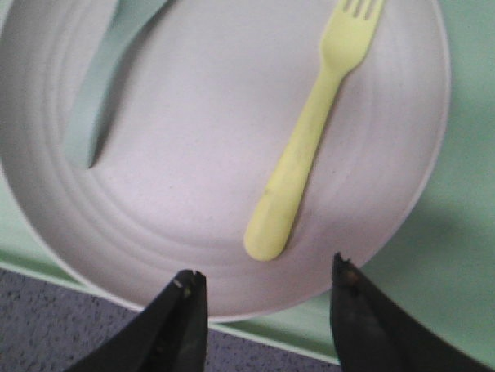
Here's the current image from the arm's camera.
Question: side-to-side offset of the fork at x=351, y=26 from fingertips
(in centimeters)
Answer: Right: 4.6 cm

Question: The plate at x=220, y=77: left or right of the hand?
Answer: Left

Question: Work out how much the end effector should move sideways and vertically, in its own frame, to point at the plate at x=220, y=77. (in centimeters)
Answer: Left: 2.5 cm, up: 4.9 cm

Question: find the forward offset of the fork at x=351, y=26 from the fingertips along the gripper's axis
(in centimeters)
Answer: 13.9 cm

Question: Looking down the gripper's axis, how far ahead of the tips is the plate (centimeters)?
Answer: 13.4 cm

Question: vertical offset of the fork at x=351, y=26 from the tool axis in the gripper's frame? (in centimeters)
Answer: Up: 7.5 cm

